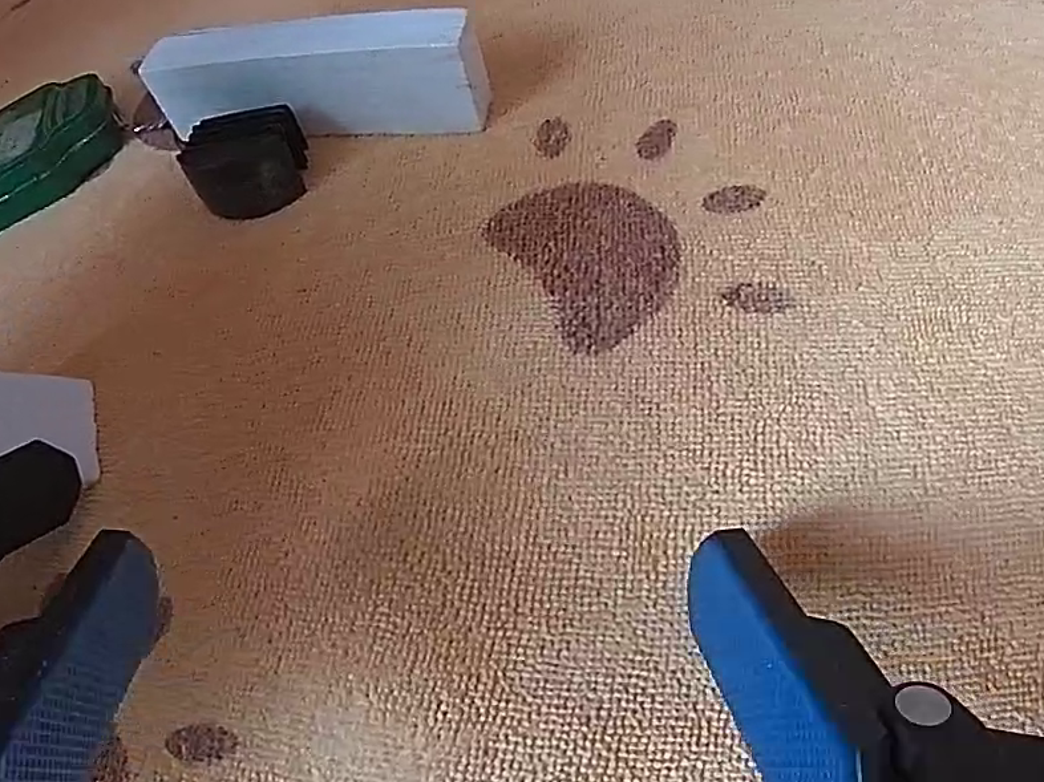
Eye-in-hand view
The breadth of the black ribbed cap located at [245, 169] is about thirty-one millimetres.
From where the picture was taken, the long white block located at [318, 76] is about one hundred ninety-four millimetres away.
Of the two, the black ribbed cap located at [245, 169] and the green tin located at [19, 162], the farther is the green tin.
